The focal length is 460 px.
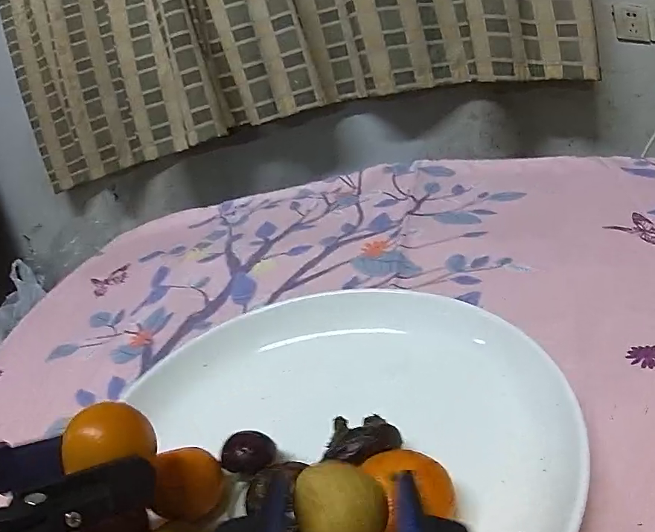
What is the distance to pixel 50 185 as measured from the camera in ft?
4.260

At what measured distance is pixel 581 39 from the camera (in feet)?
2.338

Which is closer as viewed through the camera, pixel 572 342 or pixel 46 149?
pixel 572 342

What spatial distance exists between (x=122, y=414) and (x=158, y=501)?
0.160 ft

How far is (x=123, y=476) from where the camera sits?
132 mm

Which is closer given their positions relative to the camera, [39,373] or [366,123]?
[39,373]

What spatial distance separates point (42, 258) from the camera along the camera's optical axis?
1147 millimetres

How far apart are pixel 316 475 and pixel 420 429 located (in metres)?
0.124

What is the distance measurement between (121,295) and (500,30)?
768 millimetres

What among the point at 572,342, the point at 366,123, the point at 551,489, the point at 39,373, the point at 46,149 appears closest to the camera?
the point at 551,489

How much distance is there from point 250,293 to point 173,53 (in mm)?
698

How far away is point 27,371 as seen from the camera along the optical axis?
15.81 inches

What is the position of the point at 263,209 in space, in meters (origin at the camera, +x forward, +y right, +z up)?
(0.613, -0.086, 0.078)

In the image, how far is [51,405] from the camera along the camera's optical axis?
13.12 inches

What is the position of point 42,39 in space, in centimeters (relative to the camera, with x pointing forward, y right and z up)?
(101.3, -79.5, 70.0)

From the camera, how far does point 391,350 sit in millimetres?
271

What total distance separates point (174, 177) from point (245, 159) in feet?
0.709

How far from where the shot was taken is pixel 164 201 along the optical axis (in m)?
1.228

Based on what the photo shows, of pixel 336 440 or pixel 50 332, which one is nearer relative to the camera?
pixel 336 440

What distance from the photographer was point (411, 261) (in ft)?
1.268

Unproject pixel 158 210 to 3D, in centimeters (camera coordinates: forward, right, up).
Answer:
(124.6, -47.6, 17.3)

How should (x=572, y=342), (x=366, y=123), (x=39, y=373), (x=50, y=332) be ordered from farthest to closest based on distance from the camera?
(x=366, y=123) > (x=50, y=332) > (x=39, y=373) > (x=572, y=342)

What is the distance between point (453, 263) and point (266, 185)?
84.2 cm
